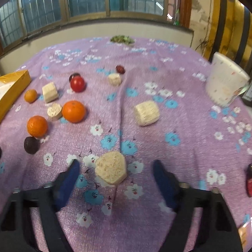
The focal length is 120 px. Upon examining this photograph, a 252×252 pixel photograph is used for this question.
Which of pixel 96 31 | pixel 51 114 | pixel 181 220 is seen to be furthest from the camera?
pixel 96 31

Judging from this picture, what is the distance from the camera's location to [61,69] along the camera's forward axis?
0.915 feet

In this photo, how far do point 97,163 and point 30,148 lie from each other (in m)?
0.107

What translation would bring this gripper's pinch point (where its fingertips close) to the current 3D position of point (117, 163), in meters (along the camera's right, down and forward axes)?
(0.003, -0.006, -0.021)

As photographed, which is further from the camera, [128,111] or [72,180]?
[128,111]

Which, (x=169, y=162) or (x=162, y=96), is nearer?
(x=169, y=162)

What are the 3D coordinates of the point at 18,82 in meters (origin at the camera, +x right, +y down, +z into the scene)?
(-0.279, -0.121, 0.203)

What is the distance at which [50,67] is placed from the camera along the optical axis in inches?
11.65

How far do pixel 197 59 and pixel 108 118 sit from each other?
47.9 centimetres

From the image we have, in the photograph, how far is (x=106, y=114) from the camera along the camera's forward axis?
179 millimetres

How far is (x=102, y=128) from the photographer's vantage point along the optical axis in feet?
0.538

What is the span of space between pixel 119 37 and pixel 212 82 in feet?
1.410

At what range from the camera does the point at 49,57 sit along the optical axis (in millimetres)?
363

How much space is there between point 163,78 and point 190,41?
126.8 centimetres

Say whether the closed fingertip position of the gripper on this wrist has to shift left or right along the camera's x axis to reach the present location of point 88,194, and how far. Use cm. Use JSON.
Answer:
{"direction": "left", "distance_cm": 2.9}

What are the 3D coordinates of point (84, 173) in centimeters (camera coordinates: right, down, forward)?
(-4.9, 5.6, 12.6)

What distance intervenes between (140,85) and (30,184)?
0.833 ft

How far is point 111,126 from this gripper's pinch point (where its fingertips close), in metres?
0.055

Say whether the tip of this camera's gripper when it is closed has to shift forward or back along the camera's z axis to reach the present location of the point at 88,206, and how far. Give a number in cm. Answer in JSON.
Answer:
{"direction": "back", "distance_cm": 2.5}

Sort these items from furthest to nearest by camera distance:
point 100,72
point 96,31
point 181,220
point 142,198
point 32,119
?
point 96,31, point 100,72, point 32,119, point 142,198, point 181,220

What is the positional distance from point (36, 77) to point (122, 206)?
391mm

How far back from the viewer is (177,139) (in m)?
0.159

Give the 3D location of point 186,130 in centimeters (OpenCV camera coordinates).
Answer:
(9.4, 0.7, 16.9)

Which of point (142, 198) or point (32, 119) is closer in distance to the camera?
point (142, 198)

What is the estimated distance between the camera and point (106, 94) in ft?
0.687

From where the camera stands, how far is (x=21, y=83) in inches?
8.38

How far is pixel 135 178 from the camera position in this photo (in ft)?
0.417
